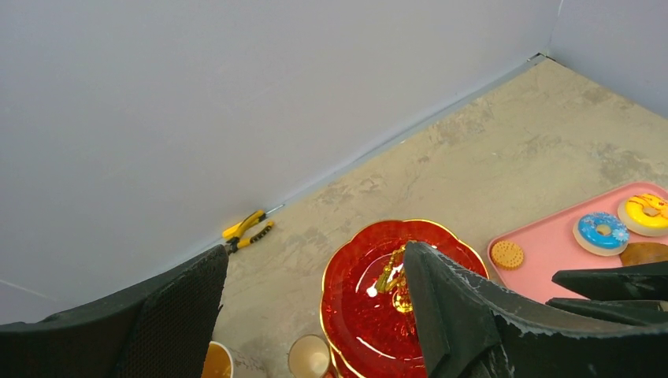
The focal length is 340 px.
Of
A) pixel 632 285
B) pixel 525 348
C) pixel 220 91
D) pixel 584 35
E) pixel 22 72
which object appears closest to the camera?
pixel 525 348

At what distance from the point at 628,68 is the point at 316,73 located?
63.3 centimetres

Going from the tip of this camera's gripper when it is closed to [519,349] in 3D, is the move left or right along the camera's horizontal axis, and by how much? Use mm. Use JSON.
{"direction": "right", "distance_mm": 42}

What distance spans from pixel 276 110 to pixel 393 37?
24.8cm

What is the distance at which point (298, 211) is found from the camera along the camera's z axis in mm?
698

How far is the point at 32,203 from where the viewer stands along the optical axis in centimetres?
50.3

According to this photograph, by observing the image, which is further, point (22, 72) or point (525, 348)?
point (22, 72)

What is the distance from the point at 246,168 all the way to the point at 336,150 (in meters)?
0.194

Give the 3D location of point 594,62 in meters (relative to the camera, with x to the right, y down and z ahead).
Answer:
(0.559, -0.284, 0.732)

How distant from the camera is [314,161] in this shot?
713mm

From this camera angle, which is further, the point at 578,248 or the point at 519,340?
the point at 578,248

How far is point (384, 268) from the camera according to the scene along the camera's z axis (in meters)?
0.341

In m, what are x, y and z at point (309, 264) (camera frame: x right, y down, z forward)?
(-0.053, 0.134, 0.623)

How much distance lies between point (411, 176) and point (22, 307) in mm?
730

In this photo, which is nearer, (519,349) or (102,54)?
(519,349)

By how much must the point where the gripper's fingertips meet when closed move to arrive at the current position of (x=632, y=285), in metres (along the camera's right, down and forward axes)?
(0.221, 0.043, 0.096)

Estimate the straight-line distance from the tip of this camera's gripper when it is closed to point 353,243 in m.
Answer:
0.210

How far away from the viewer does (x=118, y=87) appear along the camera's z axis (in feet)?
1.497

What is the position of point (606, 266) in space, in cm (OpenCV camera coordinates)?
(40.2, 11.2, 50.2)

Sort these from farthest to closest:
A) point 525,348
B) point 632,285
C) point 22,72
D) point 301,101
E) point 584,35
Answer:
point 584,35 > point 301,101 > point 22,72 > point 632,285 > point 525,348

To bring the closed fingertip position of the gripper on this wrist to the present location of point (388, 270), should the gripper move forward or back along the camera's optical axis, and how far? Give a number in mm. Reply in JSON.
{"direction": "forward", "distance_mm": 191}

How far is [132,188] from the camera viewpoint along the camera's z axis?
1.839ft

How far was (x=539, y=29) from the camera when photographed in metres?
0.765

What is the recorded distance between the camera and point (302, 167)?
70.4 centimetres

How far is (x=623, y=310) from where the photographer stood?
0.225 metres

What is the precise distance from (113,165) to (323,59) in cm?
37.6

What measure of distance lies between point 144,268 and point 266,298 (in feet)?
0.923
